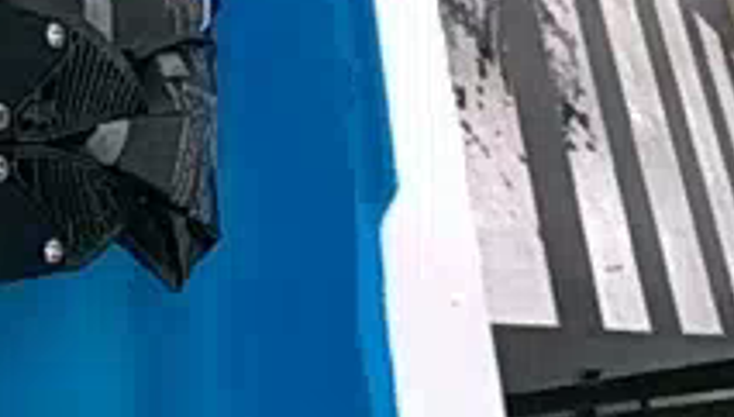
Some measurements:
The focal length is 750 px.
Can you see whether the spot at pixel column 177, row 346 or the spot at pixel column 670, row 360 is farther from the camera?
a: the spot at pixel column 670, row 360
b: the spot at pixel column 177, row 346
a
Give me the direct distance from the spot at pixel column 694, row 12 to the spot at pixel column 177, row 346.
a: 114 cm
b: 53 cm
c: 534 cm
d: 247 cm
c
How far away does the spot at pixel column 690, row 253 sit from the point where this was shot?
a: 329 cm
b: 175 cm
a
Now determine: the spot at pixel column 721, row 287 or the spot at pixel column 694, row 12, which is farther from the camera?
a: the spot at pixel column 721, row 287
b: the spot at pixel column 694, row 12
b
